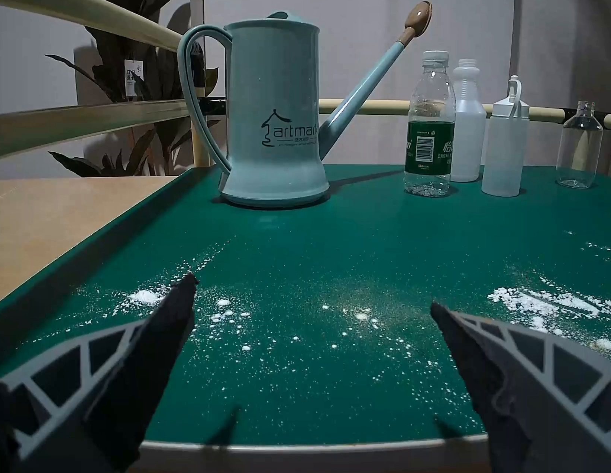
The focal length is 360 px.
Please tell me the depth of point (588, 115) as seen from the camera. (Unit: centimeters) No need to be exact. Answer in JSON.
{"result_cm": 49}
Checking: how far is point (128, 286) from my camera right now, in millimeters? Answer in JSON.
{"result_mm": 252}
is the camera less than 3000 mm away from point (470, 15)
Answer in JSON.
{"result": true}
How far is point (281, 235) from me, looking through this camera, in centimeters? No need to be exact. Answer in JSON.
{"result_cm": 35}
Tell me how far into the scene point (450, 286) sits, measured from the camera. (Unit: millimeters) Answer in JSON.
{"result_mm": 250}
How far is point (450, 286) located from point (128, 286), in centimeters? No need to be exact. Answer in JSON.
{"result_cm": 23}
